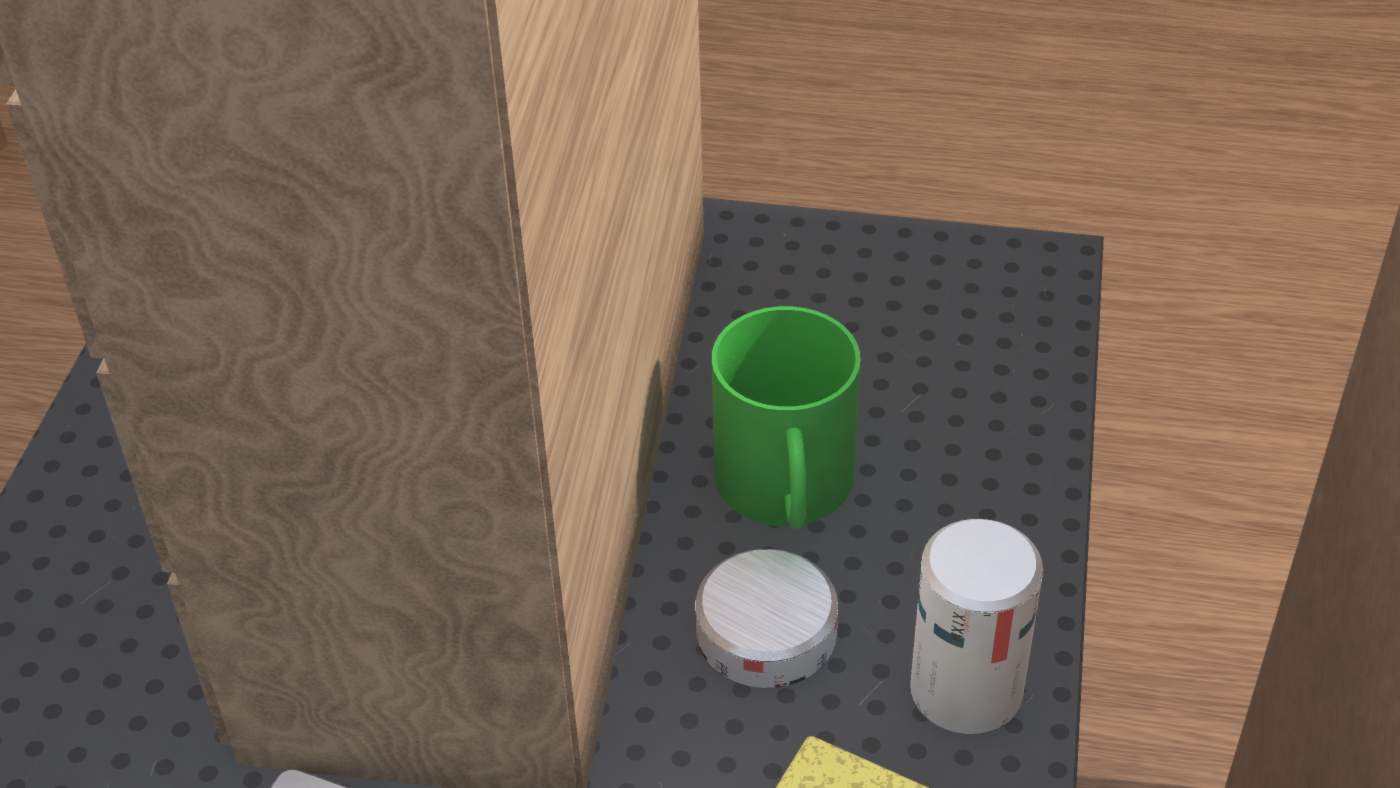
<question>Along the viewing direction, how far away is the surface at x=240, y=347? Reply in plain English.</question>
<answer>In this image, the depth of the surface at x=240, y=347 is roughly 89.0 cm.</answer>
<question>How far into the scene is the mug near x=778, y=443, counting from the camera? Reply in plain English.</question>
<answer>The mug near x=778, y=443 lies at roughly 120.6 cm from the camera.</answer>
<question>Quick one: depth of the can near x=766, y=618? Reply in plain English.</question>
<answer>Measured from the camera, the can near x=766, y=618 is 116.4 cm away.</answer>
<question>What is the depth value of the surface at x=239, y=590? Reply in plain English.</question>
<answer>From the lens, the surface at x=239, y=590 is about 102.1 cm away.</answer>
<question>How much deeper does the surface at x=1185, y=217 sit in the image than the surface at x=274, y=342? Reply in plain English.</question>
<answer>Taking the surface at x=274, y=342 as the reference, the surface at x=1185, y=217 is farther away by 164.9 cm.</answer>
